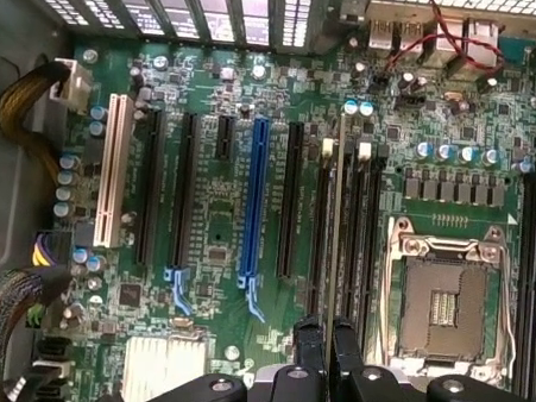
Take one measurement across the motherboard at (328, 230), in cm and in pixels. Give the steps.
Physical size ≈ 26.8 cm
Endpoints: (52, 232), (520, 229)
Apparent size = √((520 − 52)² + (232 − 229)²) = 468 px
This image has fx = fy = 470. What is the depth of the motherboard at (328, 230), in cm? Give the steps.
Distance = focal length × physical size / apparent size = 470 × 26.8 / 468 = 26.9 cm
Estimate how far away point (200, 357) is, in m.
0.262
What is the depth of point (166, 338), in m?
0.268
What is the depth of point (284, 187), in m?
0.270
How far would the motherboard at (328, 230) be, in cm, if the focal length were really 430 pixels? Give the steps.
Distance = focal length × physical size / apparent size = 430 × 26.8 / 468 = 24.6 cm
